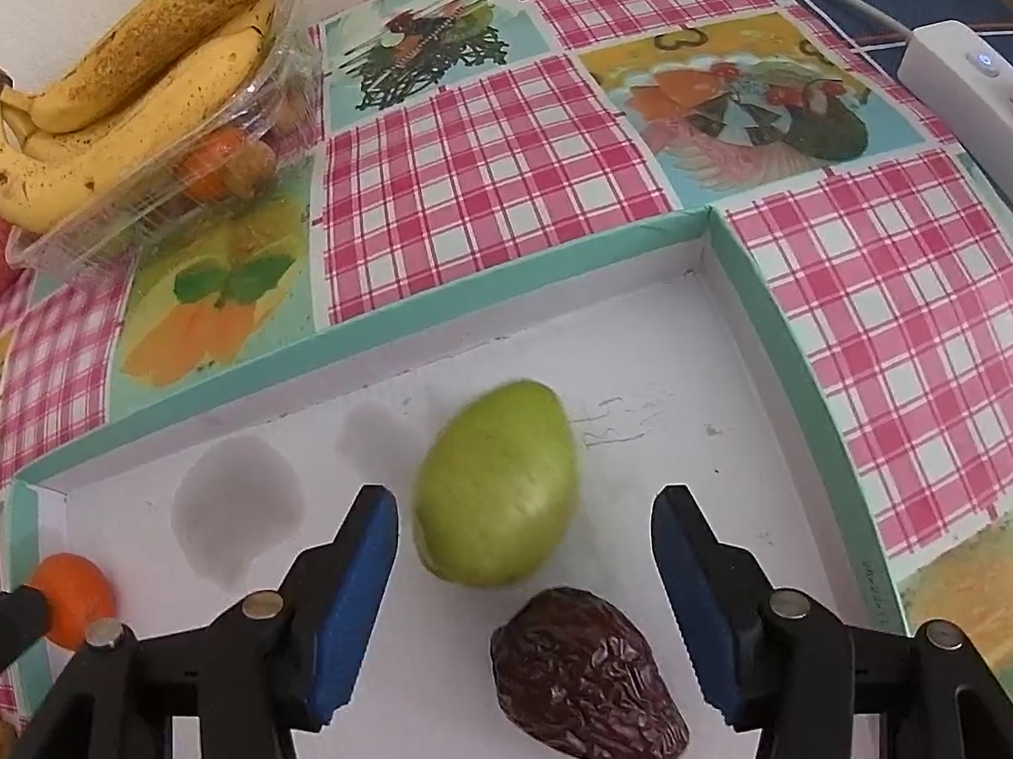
Q1. Tell me how wide the green fruit located at <500, 474> is. [mm] No need to be exact.
A1. I'd estimate 38 mm.

Q2. Tell me how far into the scene the dark wrinkled fruit located at <576, 675> sits, measured from the camera. [mm] No need to be exact.
A2. Somewhere near 103 mm.

